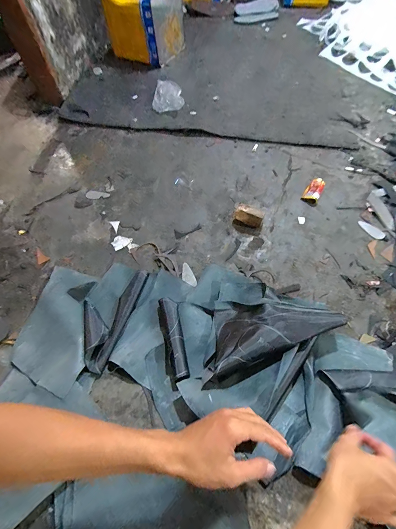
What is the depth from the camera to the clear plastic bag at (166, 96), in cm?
103.7
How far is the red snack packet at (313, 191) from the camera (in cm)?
80.6
